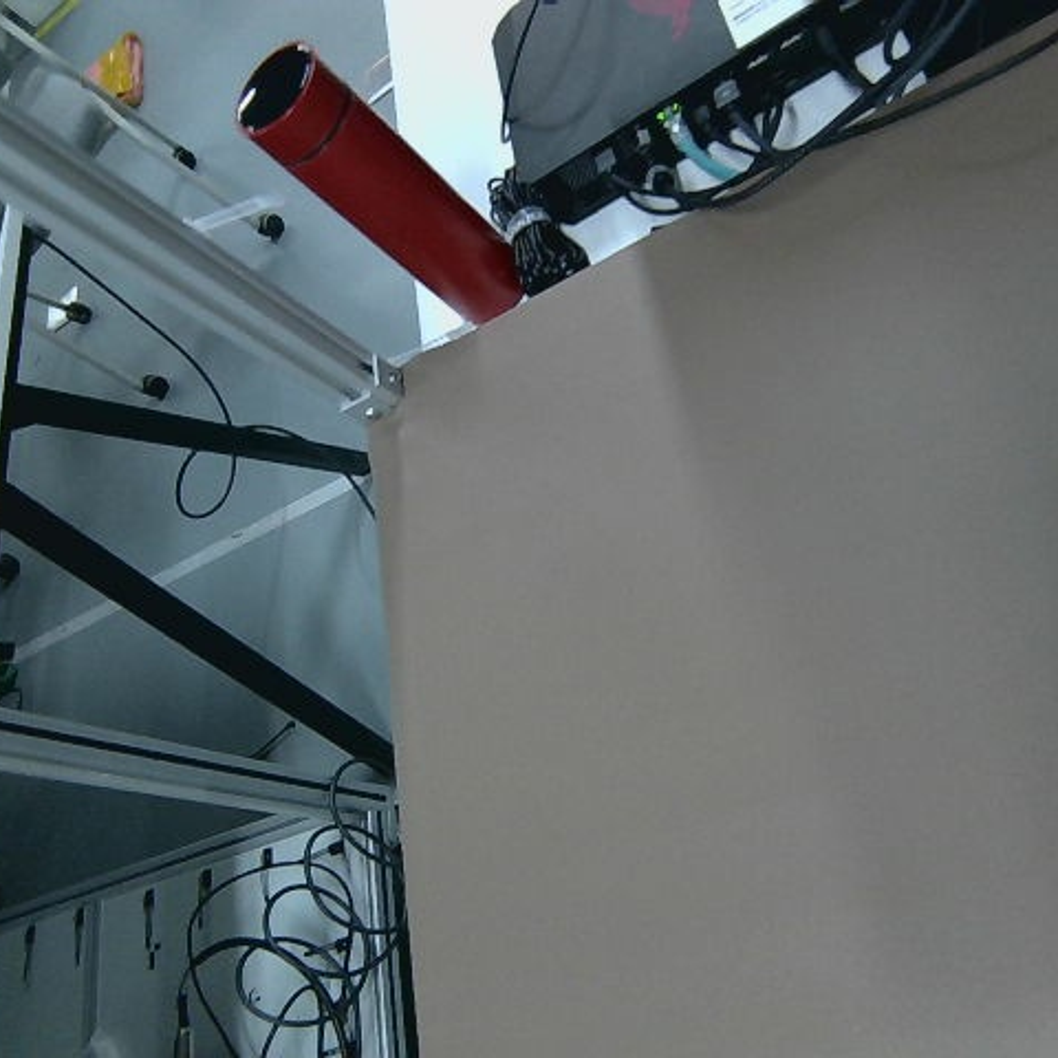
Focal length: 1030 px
the depth at the red cylinder (cm)? Reply in plain English. The distance from the camera to the red cylinder is 58.1 cm.
width of the red cylinder (cm)? Reply in plain English. To fit around the red cylinder, the fingers should spread 5.6 cm.
Give me the longest visible dimension of the red cylinder. Report lengths in cm. Reply in plain English. In real life, the red cylinder is about 19.6 cm long.
